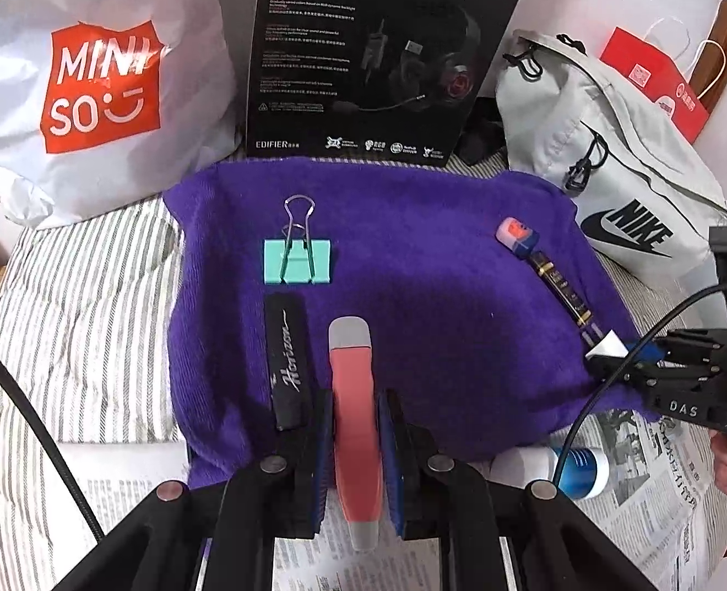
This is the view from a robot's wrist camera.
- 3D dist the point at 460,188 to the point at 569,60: 18.8 centimetres
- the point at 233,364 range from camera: 16.6 centimetres
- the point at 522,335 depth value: 23.0 centimetres
